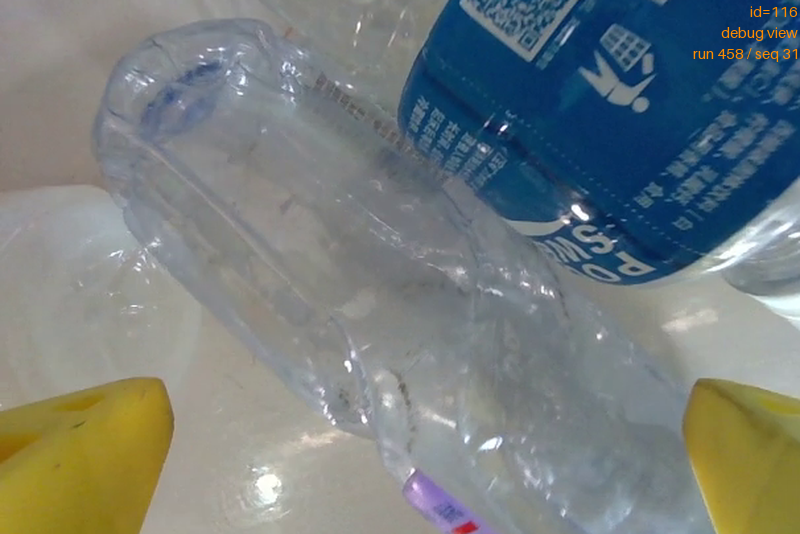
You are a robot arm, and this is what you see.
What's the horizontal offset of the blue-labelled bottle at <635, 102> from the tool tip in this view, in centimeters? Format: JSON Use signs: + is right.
{"right_cm": 2.3}
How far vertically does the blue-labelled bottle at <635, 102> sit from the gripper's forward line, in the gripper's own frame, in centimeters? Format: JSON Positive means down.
{"down_cm": -5.8}
